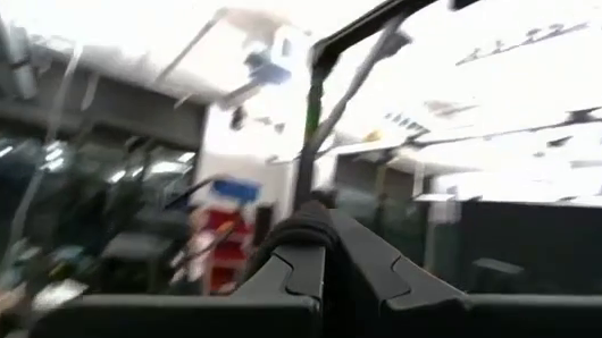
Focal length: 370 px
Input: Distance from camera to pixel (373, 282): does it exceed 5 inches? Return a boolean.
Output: False
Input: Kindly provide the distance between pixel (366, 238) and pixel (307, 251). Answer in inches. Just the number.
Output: 0.6
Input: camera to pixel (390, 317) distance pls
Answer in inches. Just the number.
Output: 2.2
